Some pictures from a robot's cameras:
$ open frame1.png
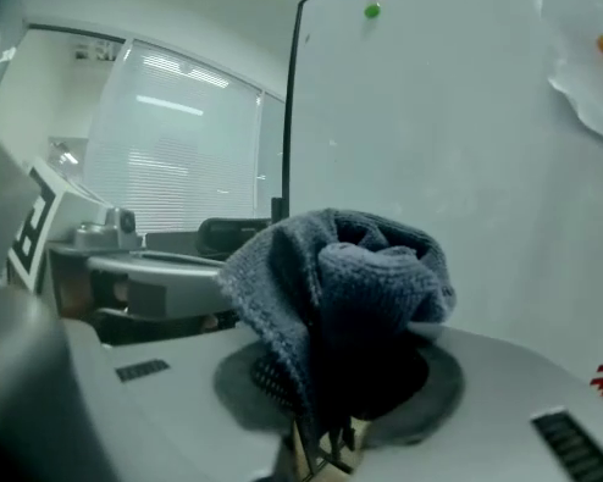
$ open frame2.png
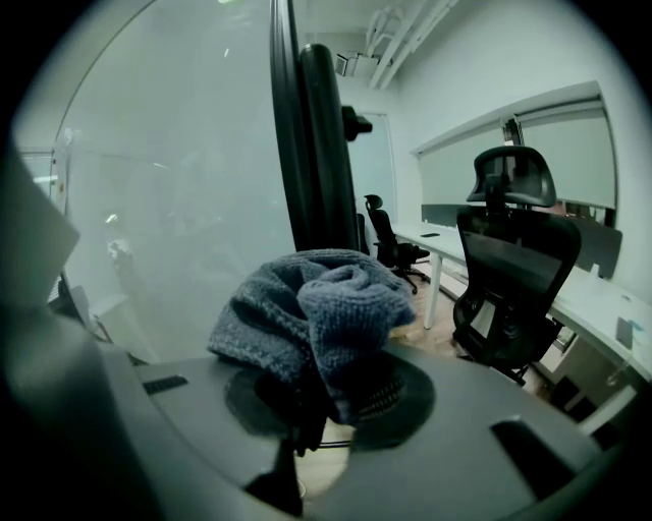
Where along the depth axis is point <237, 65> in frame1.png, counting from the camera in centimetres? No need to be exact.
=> 128cm from the camera.
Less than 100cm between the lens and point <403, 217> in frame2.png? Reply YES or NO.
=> NO
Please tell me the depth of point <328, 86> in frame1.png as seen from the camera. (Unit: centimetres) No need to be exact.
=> I'd estimate 25cm.
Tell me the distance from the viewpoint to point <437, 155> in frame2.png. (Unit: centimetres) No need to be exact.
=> 145cm, roughly.
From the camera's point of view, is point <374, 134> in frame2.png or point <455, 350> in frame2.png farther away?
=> Point <374, 134> in frame2.png.
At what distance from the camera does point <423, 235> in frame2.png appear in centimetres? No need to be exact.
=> Roughly 120cm from the viewpoint.
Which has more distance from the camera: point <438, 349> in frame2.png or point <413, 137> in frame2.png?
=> That would be point <413, 137> in frame2.png.
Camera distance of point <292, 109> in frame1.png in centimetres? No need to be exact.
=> Roughly 31cm from the viewpoint.
